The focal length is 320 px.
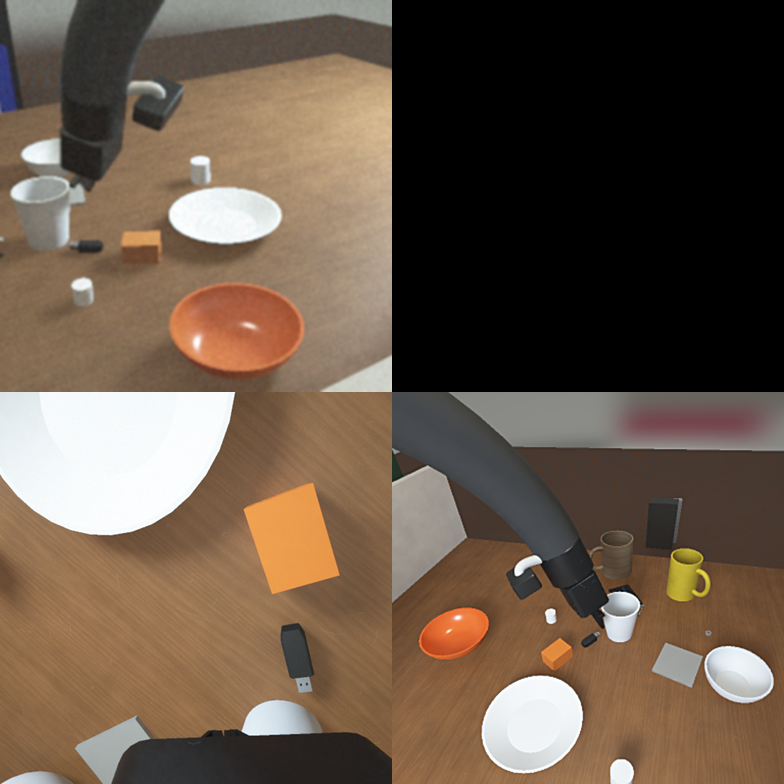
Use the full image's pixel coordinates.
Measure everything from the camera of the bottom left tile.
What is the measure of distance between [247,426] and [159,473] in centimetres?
5.4

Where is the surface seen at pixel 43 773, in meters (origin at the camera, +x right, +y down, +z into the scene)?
(-0.130, 0.159, 0.269)

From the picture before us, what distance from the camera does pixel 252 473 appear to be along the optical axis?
179mm

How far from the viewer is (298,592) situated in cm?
19.3

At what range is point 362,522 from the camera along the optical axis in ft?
0.57

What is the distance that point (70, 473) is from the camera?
19.5 centimetres

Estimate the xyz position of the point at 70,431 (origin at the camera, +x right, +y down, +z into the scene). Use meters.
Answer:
(-0.076, -0.095, 0.191)

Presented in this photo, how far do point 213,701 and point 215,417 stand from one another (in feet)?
0.59

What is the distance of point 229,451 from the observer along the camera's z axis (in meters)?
0.18

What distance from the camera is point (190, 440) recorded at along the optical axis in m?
0.17

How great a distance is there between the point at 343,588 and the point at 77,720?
22.9cm

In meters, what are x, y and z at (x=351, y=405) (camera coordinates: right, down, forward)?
(0.077, -0.090, 0.161)

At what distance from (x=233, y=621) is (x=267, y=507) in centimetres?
8.0

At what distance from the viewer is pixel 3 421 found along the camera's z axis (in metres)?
0.19

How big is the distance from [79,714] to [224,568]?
17.6cm

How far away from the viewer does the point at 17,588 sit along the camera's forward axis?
239mm

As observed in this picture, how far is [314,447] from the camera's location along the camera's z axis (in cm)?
16.9

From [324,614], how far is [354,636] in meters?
0.02
